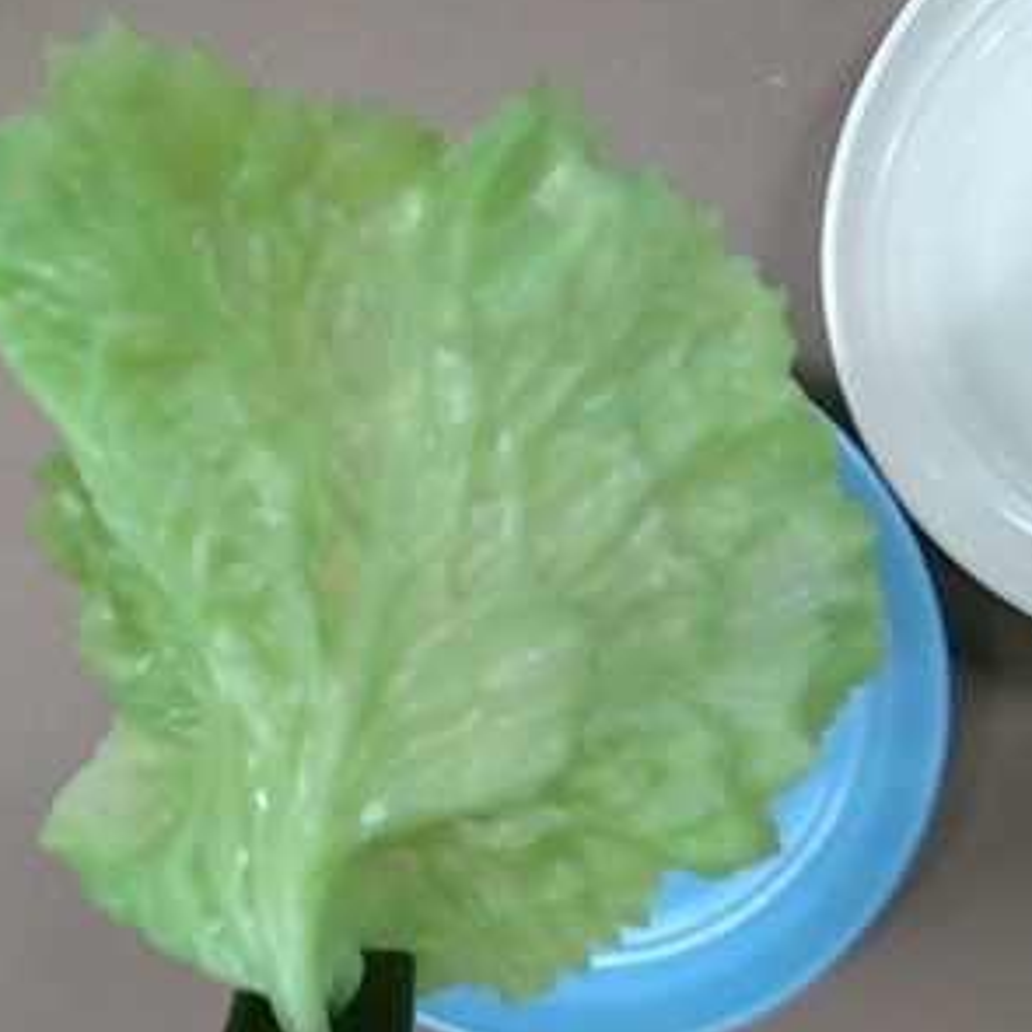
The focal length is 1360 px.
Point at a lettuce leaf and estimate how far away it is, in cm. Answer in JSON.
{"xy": [460, 536], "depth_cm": 13.3}
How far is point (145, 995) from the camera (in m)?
0.424
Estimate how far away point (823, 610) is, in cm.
14.5
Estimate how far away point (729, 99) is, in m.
0.356
